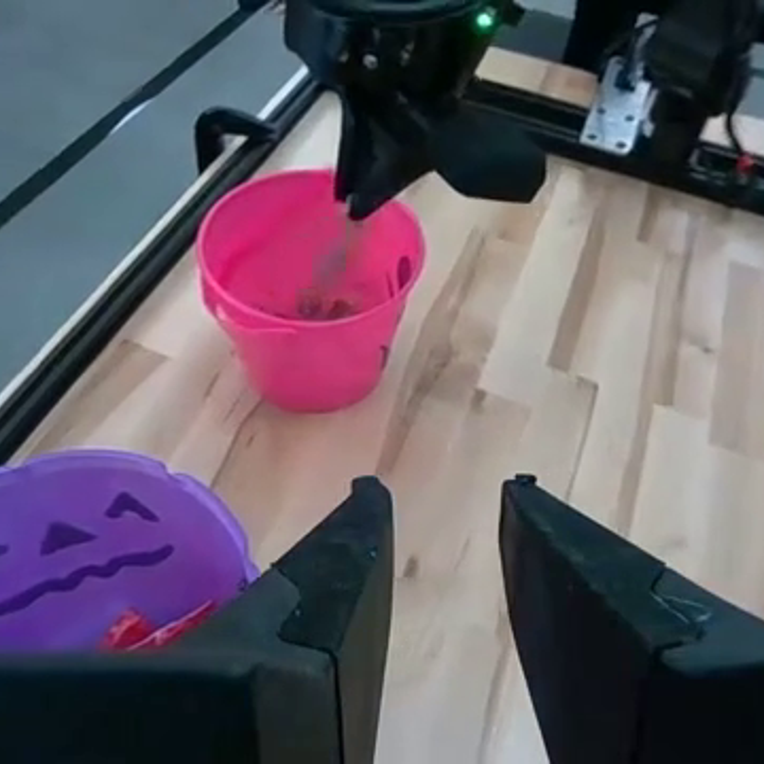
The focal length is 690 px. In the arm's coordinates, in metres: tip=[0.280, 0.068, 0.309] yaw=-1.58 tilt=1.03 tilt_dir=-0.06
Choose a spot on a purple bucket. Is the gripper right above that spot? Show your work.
Purple bucket: pixel (79, 537)
Where the gripper would land: below the image
Error right in the image ~ -0.152 m
Error up in the image ~ 0.109 m
Image right, in the arm's axes = (cos(yaw), sin(yaw)) = (cos(-1.58), sin(-1.58)) = (-0.009, -1.000)
Image up, in the arm's axes = (-sin(yaw), cos(yaw)) = (1.000, -0.009)
Move = error right * image right + error up * image up = -0.152 * (-0.009, -1.000) + 0.109 * (1.000, -0.009) = (0.110, 0.151) m
Target = tip + move = (0.280, 0.068) + (0.110, 0.151) = (0.390, 0.219) m
Length of the move = sqrt(0.110**2 + 0.151**2) = 0.187 m
Lined up (within 0.02 m)? 0.187 >= 0.02, so no
